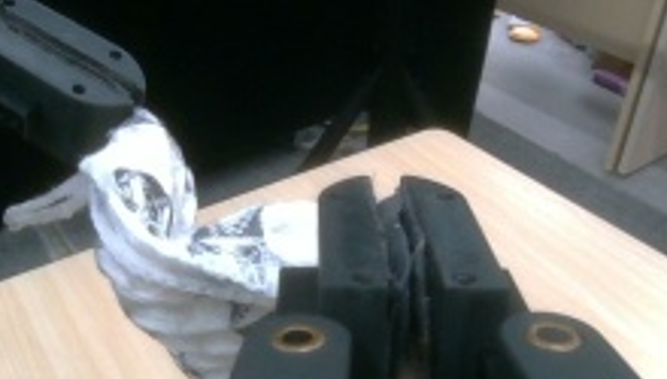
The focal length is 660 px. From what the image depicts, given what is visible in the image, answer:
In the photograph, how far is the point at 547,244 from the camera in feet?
1.986

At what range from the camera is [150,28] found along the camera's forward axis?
4.205 feet

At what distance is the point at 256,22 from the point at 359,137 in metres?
0.503

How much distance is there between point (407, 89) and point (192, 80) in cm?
56.1

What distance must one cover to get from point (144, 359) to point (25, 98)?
0.368 meters

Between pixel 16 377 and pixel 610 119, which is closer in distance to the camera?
pixel 16 377

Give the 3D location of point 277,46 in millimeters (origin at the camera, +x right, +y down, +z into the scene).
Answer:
(-127, -322, 1484)

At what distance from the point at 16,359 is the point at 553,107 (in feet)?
6.552

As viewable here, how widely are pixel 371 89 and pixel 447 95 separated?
18.9 centimetres

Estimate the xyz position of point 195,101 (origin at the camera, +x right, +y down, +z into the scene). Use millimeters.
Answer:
(-299, -190, 1421)

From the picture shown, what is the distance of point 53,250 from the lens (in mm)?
1516

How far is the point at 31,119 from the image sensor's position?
0.490 feet

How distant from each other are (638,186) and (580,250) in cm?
135.6

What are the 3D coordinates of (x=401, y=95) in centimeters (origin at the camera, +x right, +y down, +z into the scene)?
(17.5, -24.2, 169.8)

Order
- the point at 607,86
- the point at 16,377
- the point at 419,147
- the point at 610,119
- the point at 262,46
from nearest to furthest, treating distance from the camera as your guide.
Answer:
the point at 16,377
the point at 419,147
the point at 262,46
the point at 610,119
the point at 607,86

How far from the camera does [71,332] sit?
49.7 centimetres

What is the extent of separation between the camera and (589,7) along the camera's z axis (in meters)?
1.811

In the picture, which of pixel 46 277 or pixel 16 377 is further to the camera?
pixel 46 277

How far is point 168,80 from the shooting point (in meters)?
1.358

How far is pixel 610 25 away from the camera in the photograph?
177.1 cm

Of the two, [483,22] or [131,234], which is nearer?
[131,234]

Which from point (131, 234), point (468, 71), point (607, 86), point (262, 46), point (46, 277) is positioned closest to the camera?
point (131, 234)

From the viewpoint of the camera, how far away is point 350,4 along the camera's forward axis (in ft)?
5.079
